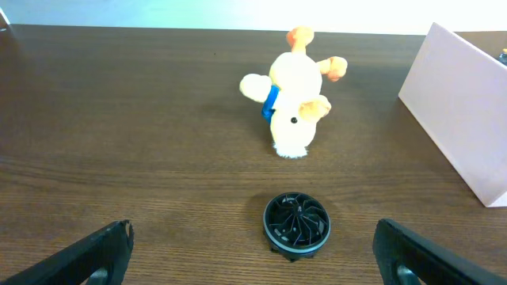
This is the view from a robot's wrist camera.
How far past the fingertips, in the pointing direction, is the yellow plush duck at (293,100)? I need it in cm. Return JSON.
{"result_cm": 19.2}
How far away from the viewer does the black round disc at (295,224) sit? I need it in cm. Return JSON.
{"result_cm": 19.5}
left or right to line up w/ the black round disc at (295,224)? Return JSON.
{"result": "right"}
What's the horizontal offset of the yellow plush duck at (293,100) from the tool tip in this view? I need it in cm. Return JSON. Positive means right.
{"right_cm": 4.1}
